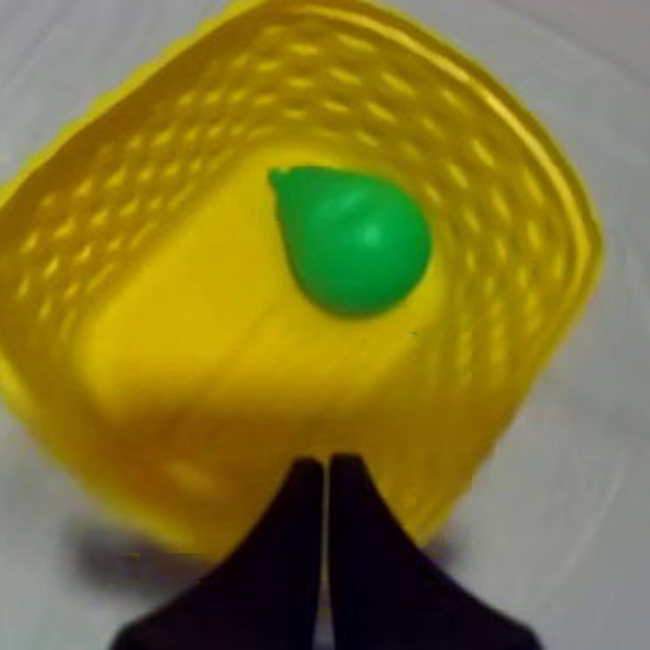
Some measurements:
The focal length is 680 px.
Operator: what depth is the pear at
a. 276 millimetres
b. 143 millimetres
Robot: a.
Operator: From this photo, how wide is the pear?
a. 19 millimetres
b. 64 millimetres
c. 10 millimetres
d. 34 millimetres
Robot: b.
Operator: The yellow basket — depth?
a. 255 millimetres
b. 93 millimetres
c. 154 millimetres
d. 423 millimetres
Robot: a.
Operator: What's the 3D distance the yellow basket at (x=49, y=331) to the pear at (x=355, y=241)?
a. 132 millimetres
b. 65 millimetres
Robot: a.
